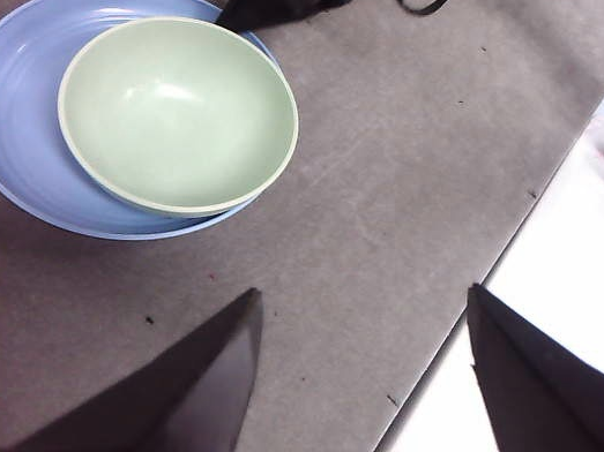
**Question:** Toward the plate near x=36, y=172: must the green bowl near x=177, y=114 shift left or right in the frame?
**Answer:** Left

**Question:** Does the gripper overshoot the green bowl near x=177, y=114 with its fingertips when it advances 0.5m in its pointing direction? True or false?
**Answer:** True

